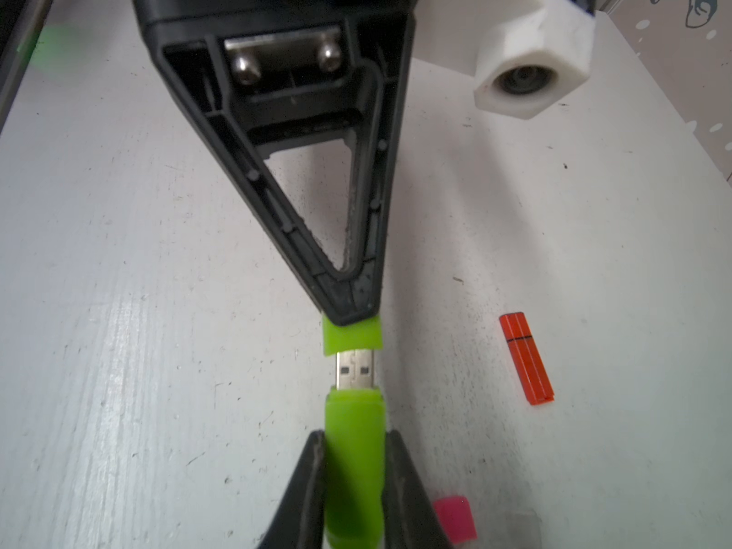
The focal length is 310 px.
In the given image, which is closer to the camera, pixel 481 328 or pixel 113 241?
pixel 113 241

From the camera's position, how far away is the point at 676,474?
0.215 metres

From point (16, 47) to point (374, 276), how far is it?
30.0cm

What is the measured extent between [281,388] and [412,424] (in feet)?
0.252

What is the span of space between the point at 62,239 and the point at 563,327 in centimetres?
32.8

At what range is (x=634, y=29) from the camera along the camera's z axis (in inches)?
20.38

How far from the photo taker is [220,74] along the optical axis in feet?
0.225

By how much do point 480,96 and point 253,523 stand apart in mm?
197

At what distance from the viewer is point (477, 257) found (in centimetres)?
24.0

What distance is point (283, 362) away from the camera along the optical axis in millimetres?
171

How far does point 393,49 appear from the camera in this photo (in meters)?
0.082

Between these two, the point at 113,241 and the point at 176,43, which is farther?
the point at 113,241

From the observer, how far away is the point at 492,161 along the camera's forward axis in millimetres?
290

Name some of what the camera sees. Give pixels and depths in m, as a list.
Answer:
- scuffed white table [107, 286]: 0.161 m
- matching hollow cover [351, 338]: 0.095 m
- glossy lime usb drive [354, 427]: 0.090 m

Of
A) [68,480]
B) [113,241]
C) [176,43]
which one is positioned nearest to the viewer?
[176,43]

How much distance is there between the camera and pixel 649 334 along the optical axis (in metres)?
0.259

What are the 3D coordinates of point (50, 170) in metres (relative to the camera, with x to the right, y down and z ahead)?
(-0.189, -0.058, 0.175)

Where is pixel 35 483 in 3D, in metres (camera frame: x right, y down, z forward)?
(-0.140, 0.082, 0.125)
